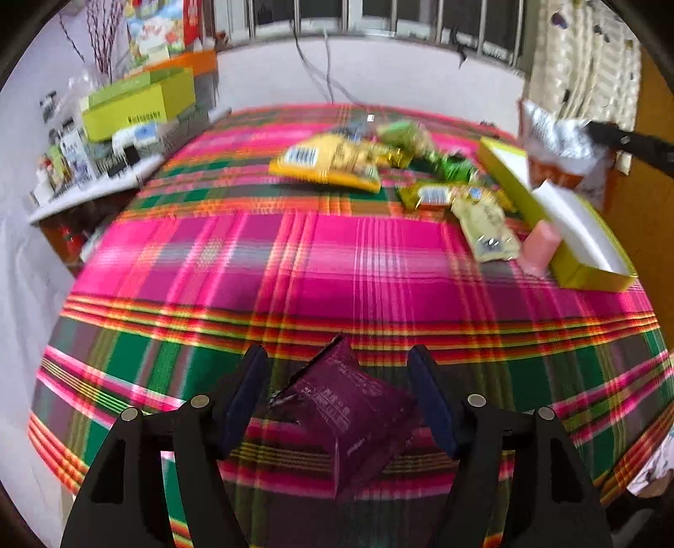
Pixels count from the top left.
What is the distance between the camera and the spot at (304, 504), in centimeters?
9.2 centimeters.

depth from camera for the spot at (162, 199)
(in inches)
10.1 inches.

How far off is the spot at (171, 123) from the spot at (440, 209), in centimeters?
53.4 centimeters.

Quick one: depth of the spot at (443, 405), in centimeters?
7.1 centimeters.

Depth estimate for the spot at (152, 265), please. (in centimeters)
19.0 centimeters.

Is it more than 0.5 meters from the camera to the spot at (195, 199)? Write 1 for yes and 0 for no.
0

